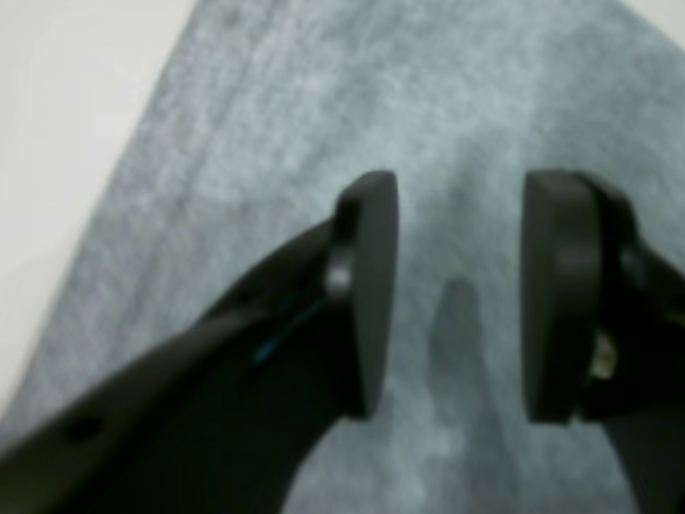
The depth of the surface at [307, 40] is 0.20 metres.
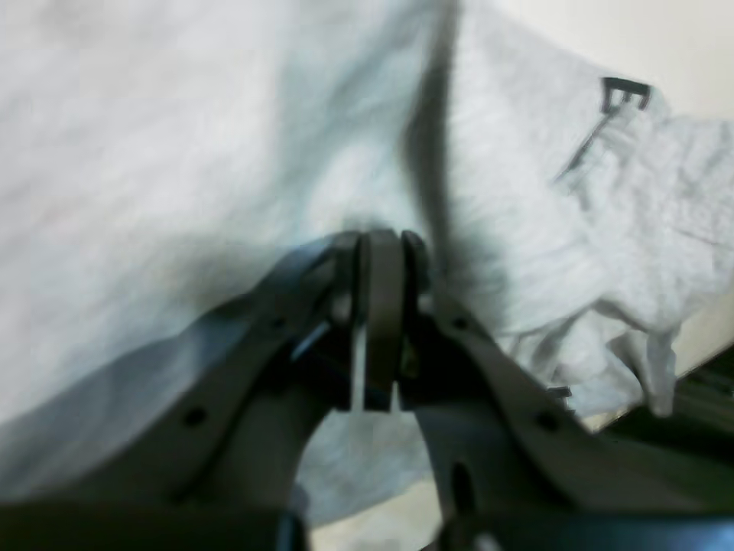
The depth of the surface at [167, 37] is 0.10 metres.
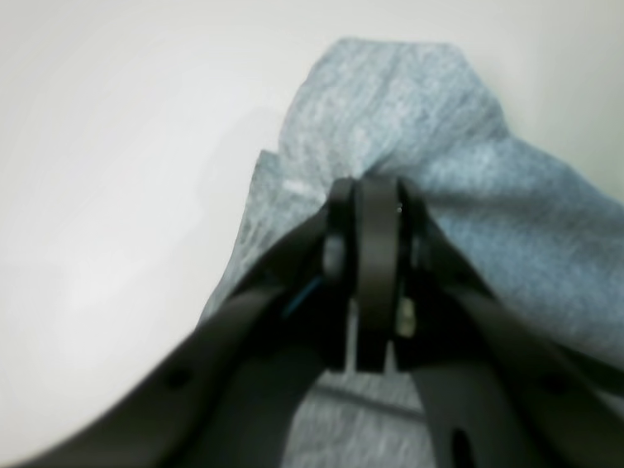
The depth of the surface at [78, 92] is 0.20 metres.
